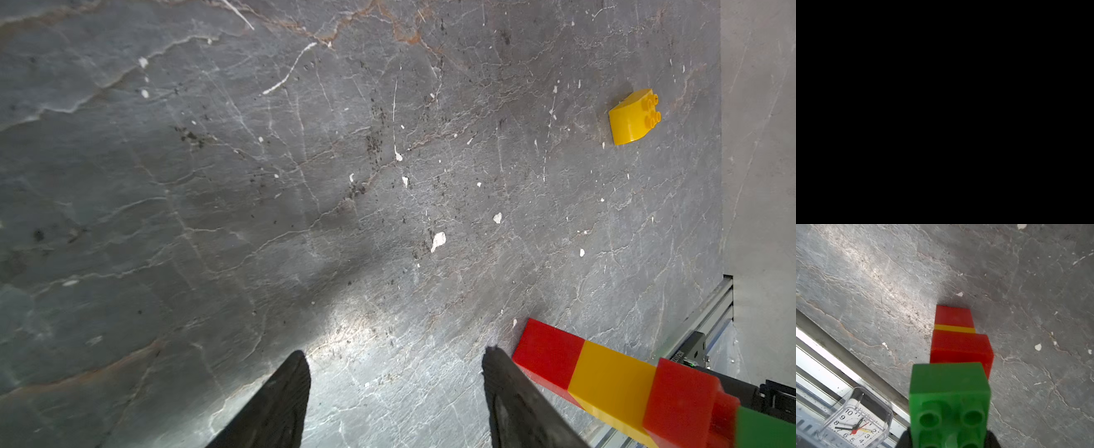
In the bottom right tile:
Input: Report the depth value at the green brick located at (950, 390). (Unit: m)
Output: 0.077
